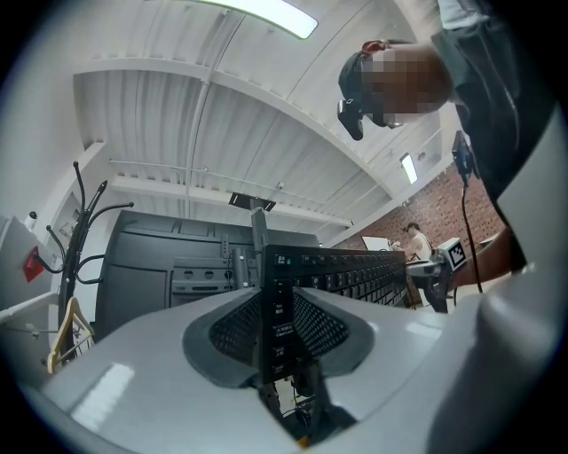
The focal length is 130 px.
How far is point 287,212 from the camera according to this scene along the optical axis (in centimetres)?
268.2

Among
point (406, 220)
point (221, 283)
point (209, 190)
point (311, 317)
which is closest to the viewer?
point (311, 317)

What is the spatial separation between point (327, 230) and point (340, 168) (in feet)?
7.943

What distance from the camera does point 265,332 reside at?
4.09 inches

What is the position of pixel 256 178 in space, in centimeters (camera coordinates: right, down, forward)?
(-38.8, -72.9, 197.8)

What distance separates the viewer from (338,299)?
8.4cm

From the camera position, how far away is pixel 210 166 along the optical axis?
1.601m

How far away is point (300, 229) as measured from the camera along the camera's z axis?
12.088ft

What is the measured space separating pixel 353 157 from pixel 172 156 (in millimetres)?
2466

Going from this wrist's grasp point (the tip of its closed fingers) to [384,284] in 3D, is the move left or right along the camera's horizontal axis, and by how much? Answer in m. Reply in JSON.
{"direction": "right", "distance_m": 0.160}

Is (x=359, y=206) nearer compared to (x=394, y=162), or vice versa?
(x=394, y=162)

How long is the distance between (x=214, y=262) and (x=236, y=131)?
153.1 centimetres

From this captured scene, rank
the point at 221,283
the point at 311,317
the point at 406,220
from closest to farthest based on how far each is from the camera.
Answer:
the point at 311,317 < the point at 221,283 < the point at 406,220

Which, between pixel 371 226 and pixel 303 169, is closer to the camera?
pixel 303 169

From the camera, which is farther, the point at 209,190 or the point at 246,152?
the point at 209,190

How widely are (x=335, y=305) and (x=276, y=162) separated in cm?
198.3

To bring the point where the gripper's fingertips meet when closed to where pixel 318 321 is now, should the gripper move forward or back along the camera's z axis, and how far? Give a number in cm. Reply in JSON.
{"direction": "back", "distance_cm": 2.8}

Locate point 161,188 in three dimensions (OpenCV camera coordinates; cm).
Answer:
(-169.9, -53.2, 148.4)

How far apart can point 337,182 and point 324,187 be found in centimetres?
28.0

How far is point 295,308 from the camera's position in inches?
4.30

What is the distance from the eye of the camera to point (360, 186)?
2623mm

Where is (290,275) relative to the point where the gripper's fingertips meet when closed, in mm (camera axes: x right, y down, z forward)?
(0, -9, 6)

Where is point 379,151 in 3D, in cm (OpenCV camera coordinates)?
(171.4, -132.1, 187.6)

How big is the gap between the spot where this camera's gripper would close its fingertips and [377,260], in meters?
0.152

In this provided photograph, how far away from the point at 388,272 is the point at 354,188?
296.3 centimetres

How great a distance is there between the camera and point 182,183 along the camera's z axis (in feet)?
5.478

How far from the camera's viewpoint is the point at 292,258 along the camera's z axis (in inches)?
4.65
